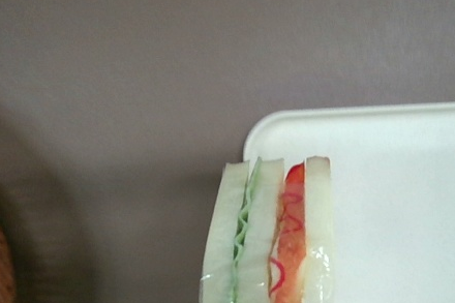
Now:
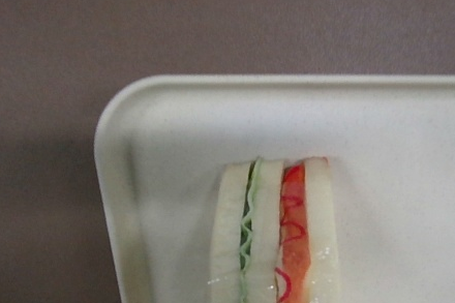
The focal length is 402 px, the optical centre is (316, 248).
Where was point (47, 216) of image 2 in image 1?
[208, 199]
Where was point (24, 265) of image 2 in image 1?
[193, 230]
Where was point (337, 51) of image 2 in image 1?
[383, 92]
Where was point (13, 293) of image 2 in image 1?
[186, 248]
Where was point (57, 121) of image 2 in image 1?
[218, 142]
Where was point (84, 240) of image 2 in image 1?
hidden
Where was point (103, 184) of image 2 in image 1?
hidden
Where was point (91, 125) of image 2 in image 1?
[238, 143]
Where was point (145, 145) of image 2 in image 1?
[270, 154]
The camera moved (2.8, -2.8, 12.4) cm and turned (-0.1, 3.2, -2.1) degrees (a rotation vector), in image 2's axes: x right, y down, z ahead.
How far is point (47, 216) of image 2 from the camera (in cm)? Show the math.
In image 1: (208, 199)
Lens distortion: small
With the camera's turn undone = (208, 199) rotated by (0.1, -3.2, 2.1) degrees = (185, 193)
Shift in x = 185 - 47 = 138 px
Pixels from centre = 185 - 316 = -131 px
Depth = (focal length · move right - pixels from centre · move ahead) / shift = (402 · 2.8 - (-131) · 12.4) / 138 = (1125.6 - (-1624.4)) / 138 = 2750 / 138 = 19.9 cm
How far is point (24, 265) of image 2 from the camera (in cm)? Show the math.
In image 1: (193, 230)
Lens distortion: small
With the camera's turn undone = (193, 230) rotated by (0.1, -3.2, 2.1) degrees = (169, 224)
Shift in x = 169 - 24 = 145 px
Pixels from centre = 169 - 316 = -147 px
Depth = (focal length · move right - pixels from centre · move ahead) / shift = (402 · 2.8 - (-147) · 12.4) / 145 = (1125.6 - (-1822.8)) / 145 = 2948.4 / 145 = 20.3 cm
